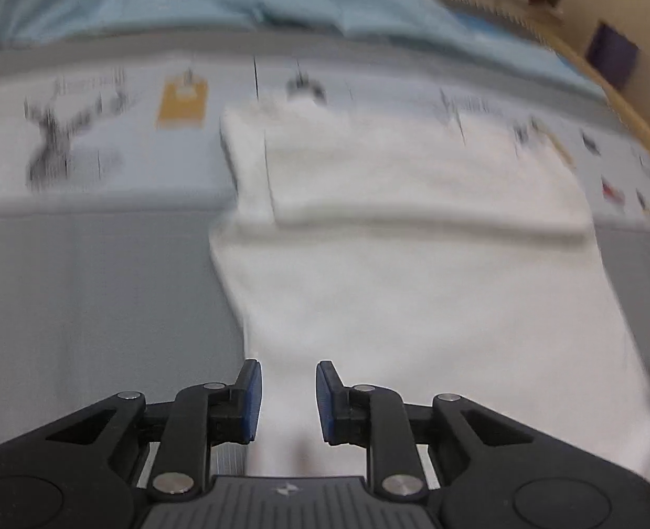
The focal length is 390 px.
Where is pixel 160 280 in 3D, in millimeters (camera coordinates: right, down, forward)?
(-131, 13, 293)

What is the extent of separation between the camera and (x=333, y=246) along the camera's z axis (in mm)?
347

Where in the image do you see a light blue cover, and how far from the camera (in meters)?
(247, 8), 0.620 meters

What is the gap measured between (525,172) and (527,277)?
0.672ft

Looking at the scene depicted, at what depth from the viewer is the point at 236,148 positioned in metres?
0.389

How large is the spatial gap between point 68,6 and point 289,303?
75.7cm

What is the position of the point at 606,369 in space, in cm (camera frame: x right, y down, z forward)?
(30.2, 10.7, 32.5)

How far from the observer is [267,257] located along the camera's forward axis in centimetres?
32.3

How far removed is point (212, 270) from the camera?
0.308 meters

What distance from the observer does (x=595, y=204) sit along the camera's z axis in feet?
1.666

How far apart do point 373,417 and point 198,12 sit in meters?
0.782

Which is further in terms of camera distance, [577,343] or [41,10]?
[41,10]

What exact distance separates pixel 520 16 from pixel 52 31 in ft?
5.190

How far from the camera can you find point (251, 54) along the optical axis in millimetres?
557

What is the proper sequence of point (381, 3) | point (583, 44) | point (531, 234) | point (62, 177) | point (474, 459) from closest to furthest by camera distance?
point (474, 459)
point (62, 177)
point (531, 234)
point (381, 3)
point (583, 44)

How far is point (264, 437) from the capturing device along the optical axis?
23.7 cm

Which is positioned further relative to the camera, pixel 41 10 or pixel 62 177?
pixel 41 10

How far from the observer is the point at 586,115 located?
75.7 centimetres
